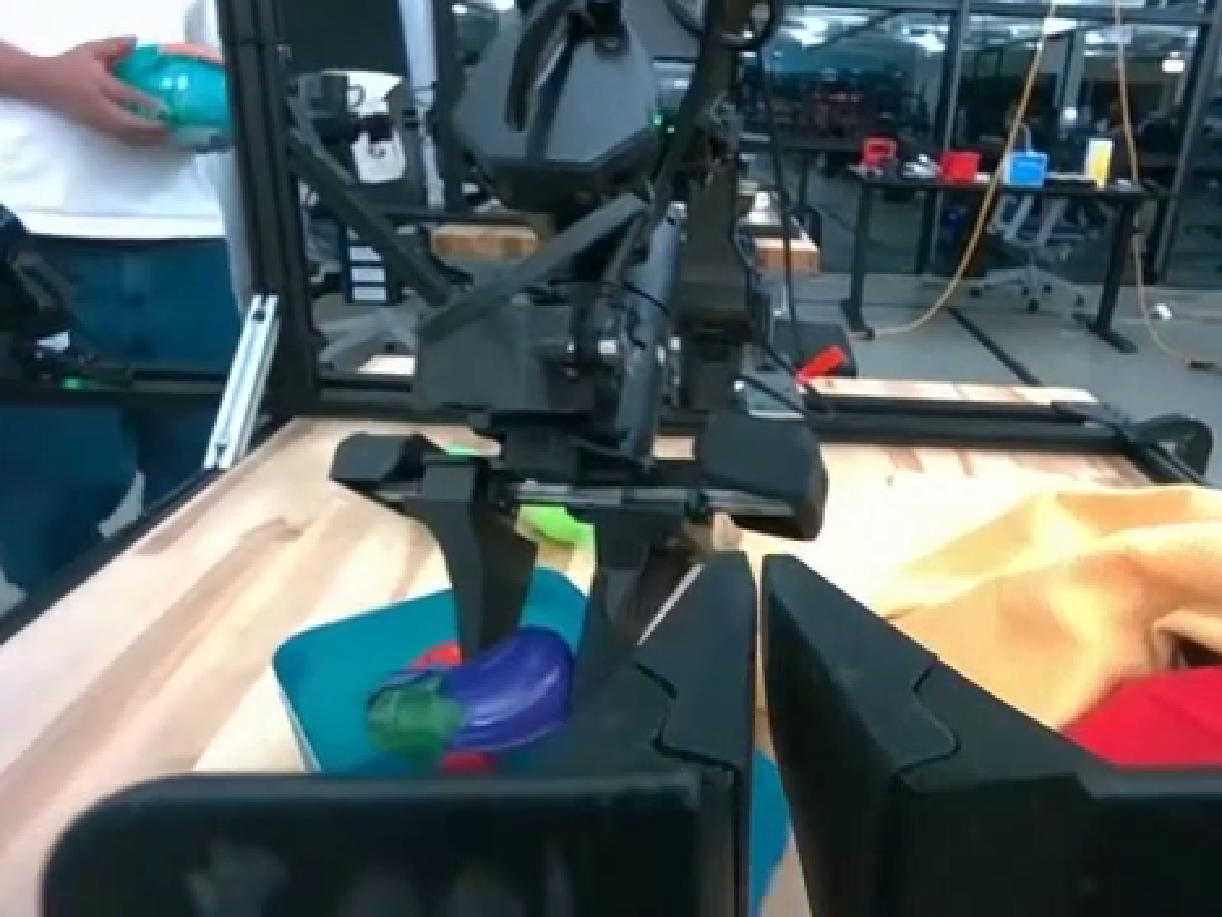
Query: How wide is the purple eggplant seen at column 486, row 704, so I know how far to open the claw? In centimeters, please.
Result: 2.9 centimeters
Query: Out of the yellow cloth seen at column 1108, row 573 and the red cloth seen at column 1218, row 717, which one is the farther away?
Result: The yellow cloth
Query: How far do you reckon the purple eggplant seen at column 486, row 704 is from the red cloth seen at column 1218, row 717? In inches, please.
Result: 9.4 inches
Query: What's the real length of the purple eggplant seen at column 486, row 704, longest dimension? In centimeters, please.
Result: 6.1 centimeters
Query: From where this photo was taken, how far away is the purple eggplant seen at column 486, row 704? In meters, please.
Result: 0.257 meters
